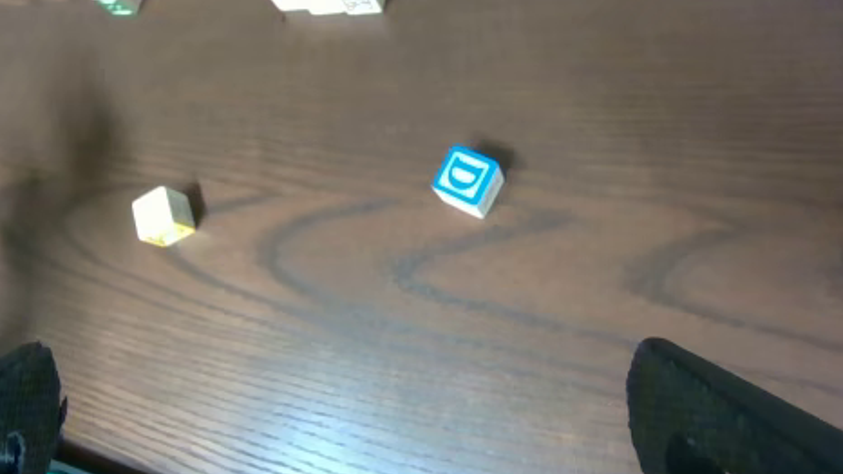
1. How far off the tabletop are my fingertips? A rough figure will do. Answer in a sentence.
The tips are 26 cm up.
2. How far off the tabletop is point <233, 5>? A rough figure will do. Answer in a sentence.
Its height is 0 cm.
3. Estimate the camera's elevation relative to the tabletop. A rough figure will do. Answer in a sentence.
It's 36 cm up.
